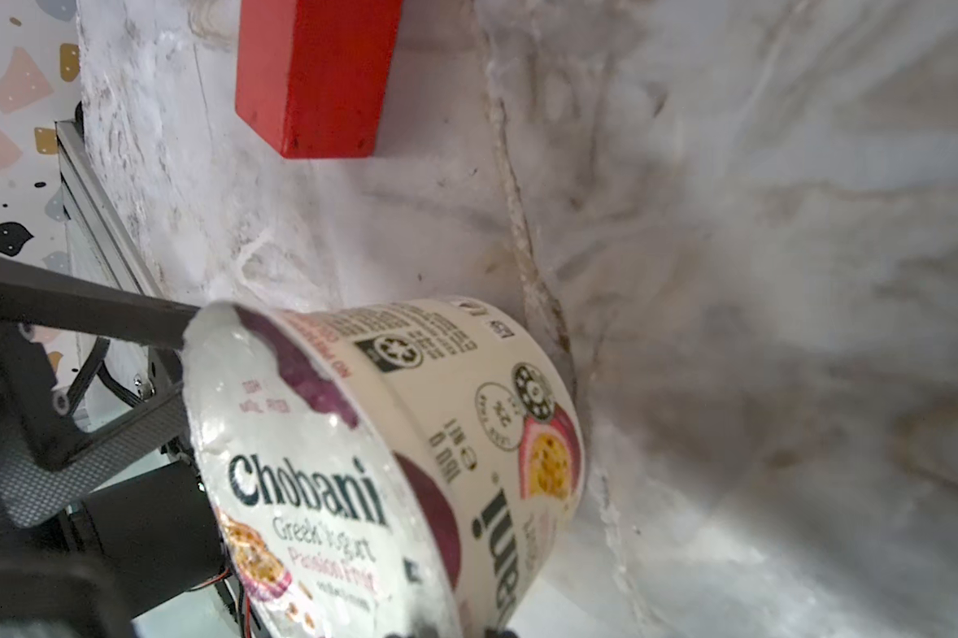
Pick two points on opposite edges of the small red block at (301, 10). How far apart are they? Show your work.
Physical span ≈ 3.9 cm
Opposite edges: (241, 7), (400, 17)
Apparent span = √((400 − 241)² + (17 − 7)²) = 159 px
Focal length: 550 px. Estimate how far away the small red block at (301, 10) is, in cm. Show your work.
Depth = focal length × physical span / apparent span = 550 × 3.9 / 159 = 13.5 cm
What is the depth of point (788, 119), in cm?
8.7
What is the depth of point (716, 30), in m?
0.092
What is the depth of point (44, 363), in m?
0.134
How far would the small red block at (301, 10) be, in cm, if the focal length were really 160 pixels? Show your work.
Depth = focal length × physical span / apparent span = 160 × 3.9 / 159 = 3.9 cm
